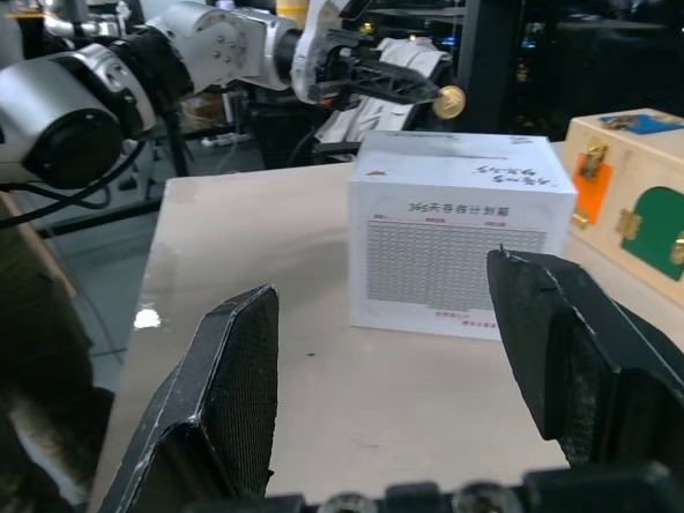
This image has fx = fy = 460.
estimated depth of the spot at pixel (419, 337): 424 millimeters
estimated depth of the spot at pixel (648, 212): 440 millimeters
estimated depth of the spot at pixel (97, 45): 327 millimeters
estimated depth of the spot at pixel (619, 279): 468 millimeters
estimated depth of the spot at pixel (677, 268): 418 millimeters
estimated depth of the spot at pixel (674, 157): 414 millimeters
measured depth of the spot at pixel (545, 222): 329 millimeters
